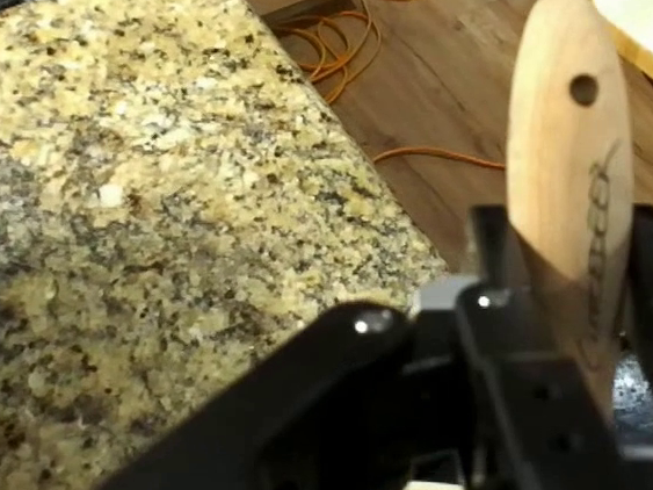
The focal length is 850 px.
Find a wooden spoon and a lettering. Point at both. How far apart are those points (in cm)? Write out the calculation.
Wooden spoon: at (557, 138), depth ~ 14.7 cm
Lettering: at (601, 224), depth ~ 15.0 cm
Offset across the image ~ 1.7 cm
Depth offset = 15.0 - 14.7 = 0.3 cm
Straight-line distance = sqrt(offset across the image**2 + depth offset**2) = sqrt(1.7**2 + 0.3**2) = 1.7 cm
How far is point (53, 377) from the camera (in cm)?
39.2
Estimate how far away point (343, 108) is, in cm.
166.2
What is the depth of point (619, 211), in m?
0.15
